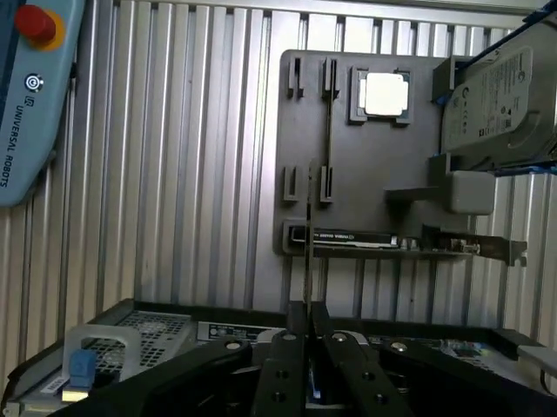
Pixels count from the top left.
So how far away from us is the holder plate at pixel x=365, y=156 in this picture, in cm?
About 35.6 cm.
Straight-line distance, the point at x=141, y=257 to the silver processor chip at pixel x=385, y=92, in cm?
About 30.3 cm.
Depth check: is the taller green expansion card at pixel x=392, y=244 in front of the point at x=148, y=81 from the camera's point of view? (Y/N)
Y.
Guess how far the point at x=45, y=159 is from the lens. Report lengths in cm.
About 32.8 cm.
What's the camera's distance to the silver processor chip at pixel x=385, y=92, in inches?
About 13.5 in.
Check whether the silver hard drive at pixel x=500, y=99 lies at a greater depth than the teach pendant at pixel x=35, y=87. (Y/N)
N.
